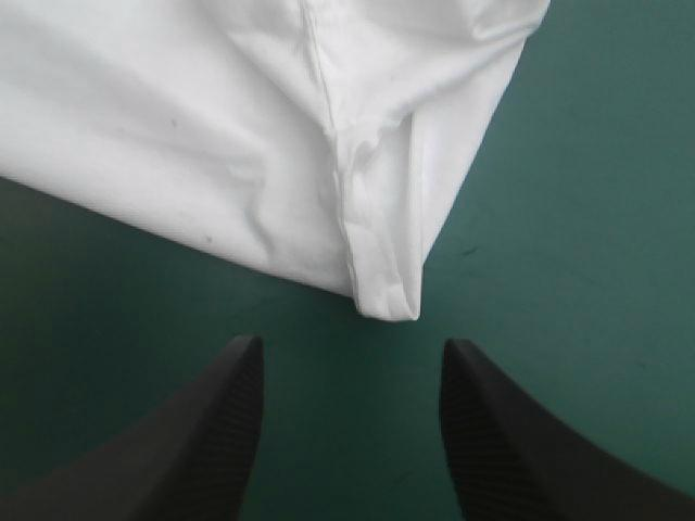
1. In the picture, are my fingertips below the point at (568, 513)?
No.
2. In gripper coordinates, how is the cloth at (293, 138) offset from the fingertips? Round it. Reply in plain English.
To touch the cloth at (293, 138), the robot must shift its gripper 2 cm to the left, 3 cm up and 14 cm forward.
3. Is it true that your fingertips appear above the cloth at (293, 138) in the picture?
No.
